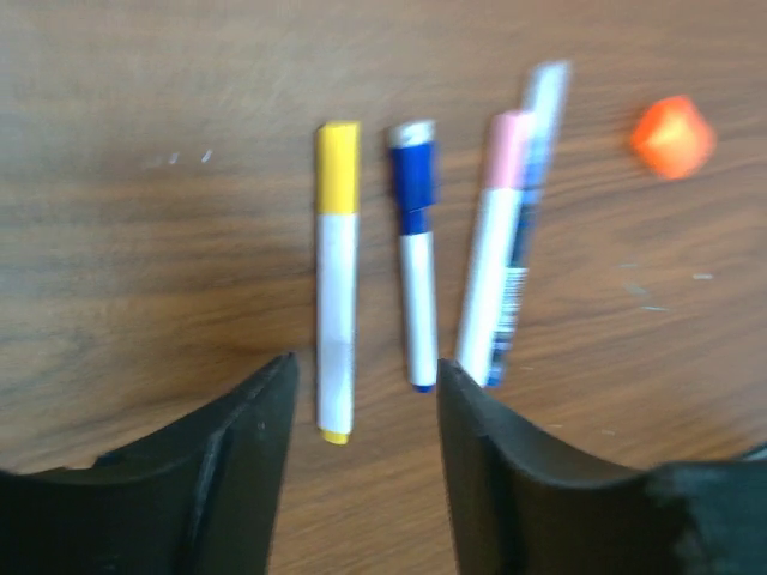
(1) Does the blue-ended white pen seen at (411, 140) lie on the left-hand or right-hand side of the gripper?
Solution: right
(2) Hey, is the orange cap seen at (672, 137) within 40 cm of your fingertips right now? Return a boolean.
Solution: true
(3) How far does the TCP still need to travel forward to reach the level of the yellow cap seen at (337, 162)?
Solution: 6 cm
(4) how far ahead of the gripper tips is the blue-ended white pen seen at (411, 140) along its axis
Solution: 7 cm
